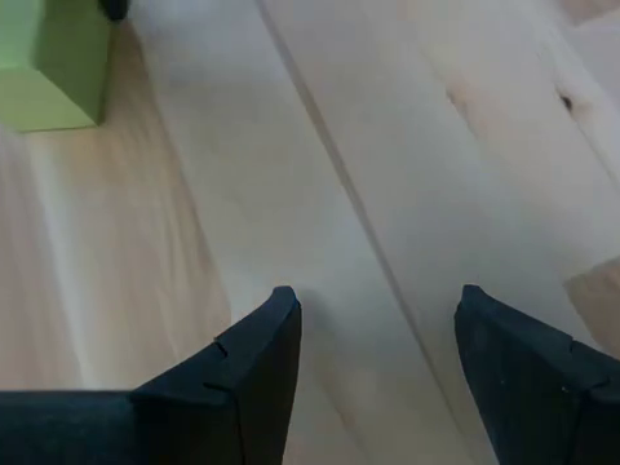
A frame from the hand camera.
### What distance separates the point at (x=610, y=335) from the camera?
Close to 10.5 cm.

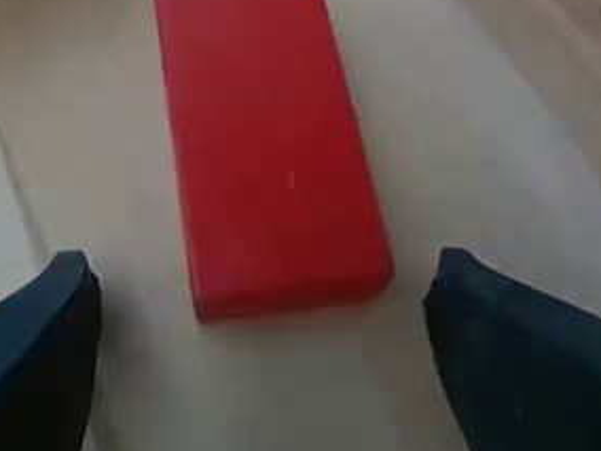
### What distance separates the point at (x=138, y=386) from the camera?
Close to 10.7 cm.

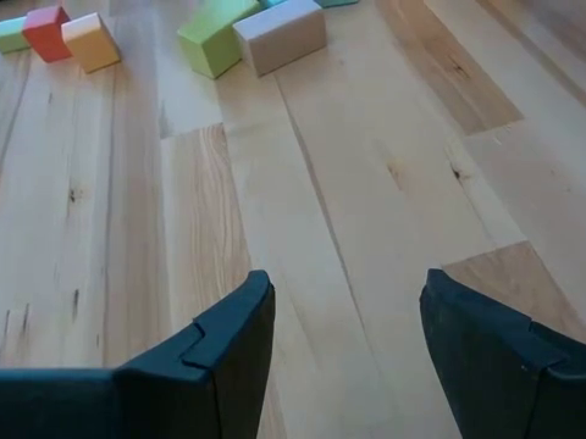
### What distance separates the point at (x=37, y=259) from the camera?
Close to 23.0 cm.

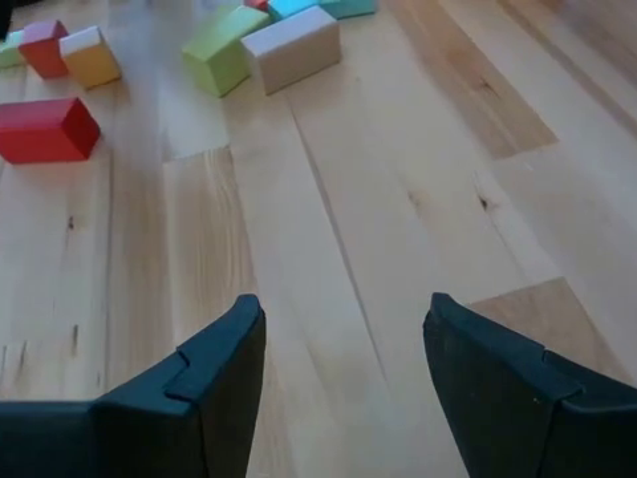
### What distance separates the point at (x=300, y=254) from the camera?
Close to 21.7 cm.

